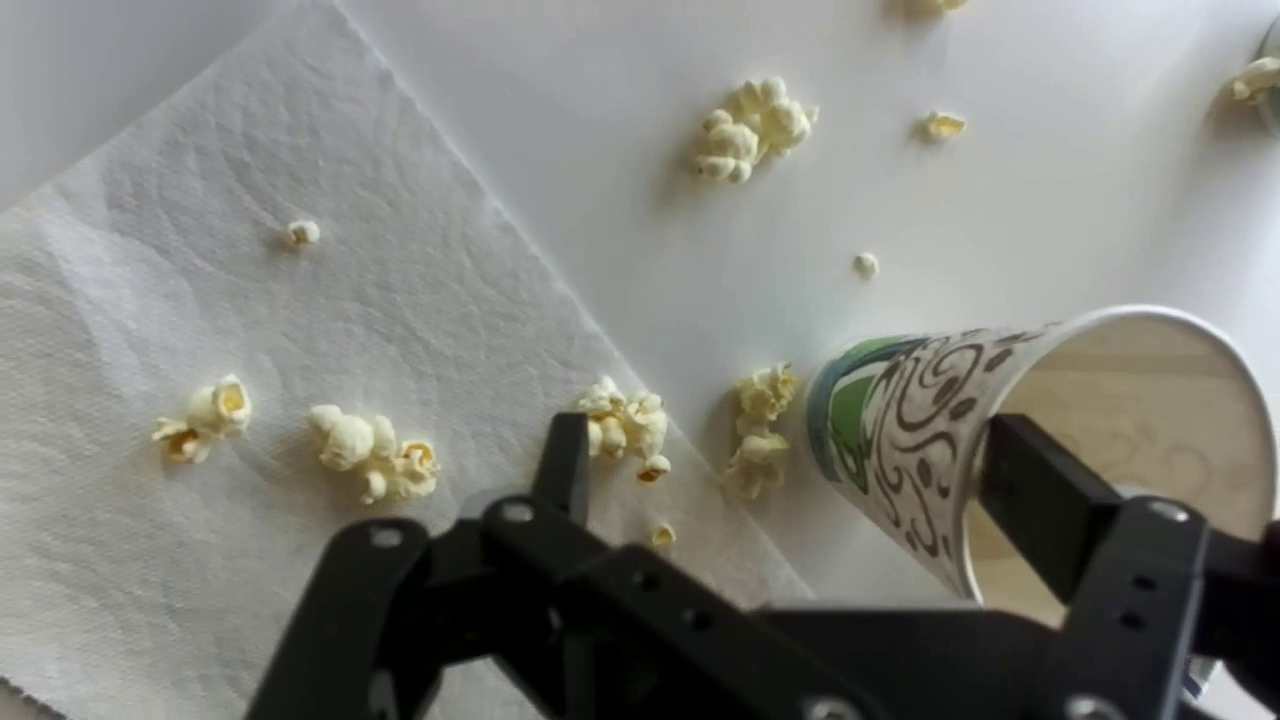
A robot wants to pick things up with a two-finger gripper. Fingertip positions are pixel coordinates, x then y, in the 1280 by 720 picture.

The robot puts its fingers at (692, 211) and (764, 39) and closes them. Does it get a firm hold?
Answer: Yes

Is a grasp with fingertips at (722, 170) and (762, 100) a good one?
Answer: No

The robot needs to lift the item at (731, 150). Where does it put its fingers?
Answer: [[738, 44], [752, 210]]

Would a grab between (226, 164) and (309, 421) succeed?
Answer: No

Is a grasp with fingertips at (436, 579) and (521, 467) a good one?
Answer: No

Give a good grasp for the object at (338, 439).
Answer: [[320, 508], [419, 393]]

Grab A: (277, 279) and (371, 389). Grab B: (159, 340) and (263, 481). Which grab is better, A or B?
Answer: B

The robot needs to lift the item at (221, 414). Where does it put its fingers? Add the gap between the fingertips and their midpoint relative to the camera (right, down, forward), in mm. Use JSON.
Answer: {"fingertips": [[155, 362], [257, 465]], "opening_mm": 36, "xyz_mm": [-115, 14, 193]}

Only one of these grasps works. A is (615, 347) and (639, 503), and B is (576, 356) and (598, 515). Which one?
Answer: A

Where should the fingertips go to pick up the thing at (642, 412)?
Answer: [[558, 430], [685, 423]]

